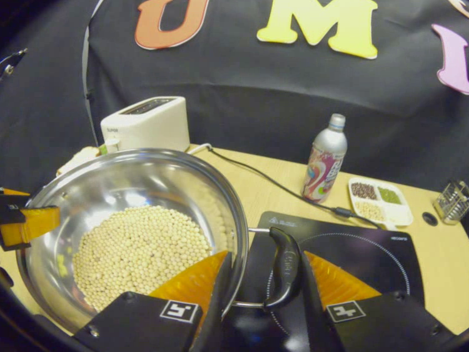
Which of the divided dish and the black cooktop is at the front, depth-wise?
=> The black cooktop
Give me the depth of the bottle.
=> Approx. 35.7 cm
Find the true width of the bottle.
=> Approx. 6.4 cm
